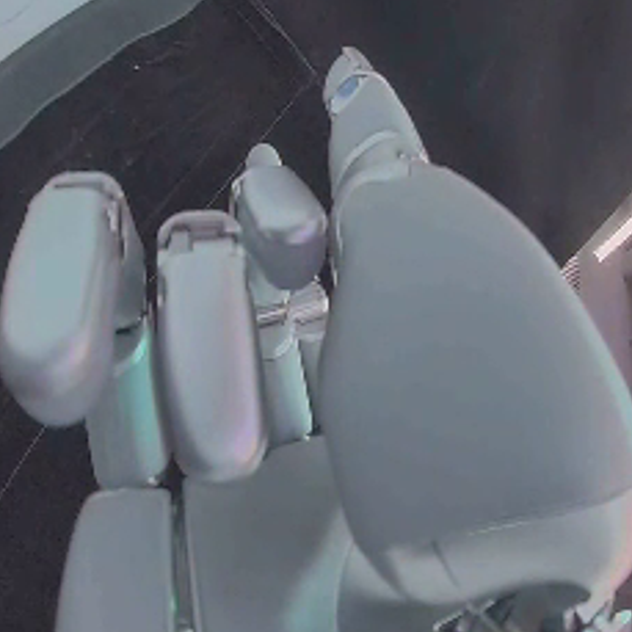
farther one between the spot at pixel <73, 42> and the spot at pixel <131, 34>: the spot at pixel <131, 34>
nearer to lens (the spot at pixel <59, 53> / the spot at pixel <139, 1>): the spot at pixel <59, 53>
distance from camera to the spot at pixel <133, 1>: 22.6 cm
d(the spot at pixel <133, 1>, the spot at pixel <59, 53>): 6.7 cm
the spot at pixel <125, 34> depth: 25.1 cm
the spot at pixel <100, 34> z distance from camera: 22.3 cm
